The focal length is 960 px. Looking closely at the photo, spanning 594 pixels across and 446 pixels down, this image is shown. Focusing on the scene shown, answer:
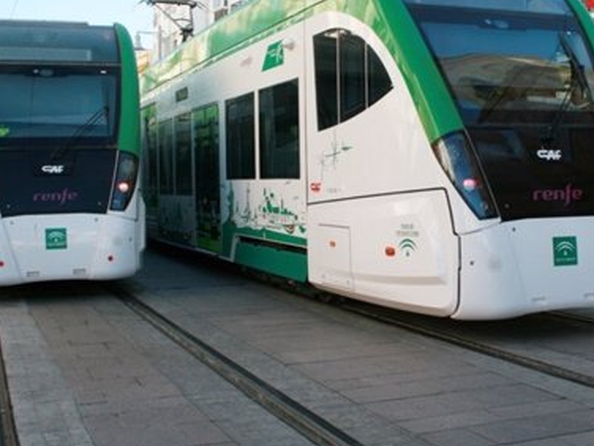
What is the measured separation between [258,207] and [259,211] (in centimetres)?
7

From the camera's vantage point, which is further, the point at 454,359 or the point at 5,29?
the point at 5,29

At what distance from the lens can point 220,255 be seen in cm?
1330

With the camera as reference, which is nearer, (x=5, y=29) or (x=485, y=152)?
(x=485, y=152)

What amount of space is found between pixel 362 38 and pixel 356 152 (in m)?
1.04

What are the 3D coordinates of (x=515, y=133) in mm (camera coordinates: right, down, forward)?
(1838, -749, 7933)

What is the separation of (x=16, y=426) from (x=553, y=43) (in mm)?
5504

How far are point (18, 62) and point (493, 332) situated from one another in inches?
254

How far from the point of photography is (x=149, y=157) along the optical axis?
1840 centimetres

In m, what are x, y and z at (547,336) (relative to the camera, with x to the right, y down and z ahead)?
(2.27, 1.02, 8.60)

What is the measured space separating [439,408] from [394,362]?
1.50m

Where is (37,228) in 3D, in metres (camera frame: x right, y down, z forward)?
(-2.93, 0.06, 11.01)

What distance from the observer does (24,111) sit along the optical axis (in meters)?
11.3

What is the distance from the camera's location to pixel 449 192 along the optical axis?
25.0 feet

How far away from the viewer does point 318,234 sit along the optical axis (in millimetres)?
9656

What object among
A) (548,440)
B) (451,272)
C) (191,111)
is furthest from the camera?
(191,111)

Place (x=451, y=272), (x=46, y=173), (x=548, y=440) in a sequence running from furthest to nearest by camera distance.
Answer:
1. (x=46, y=173)
2. (x=451, y=272)
3. (x=548, y=440)

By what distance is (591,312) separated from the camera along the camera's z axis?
390 inches

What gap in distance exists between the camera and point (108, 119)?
11605 mm

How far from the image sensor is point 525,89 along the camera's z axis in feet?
26.7

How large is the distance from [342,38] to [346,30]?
0.47 feet

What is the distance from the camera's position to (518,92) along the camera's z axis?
26.6ft
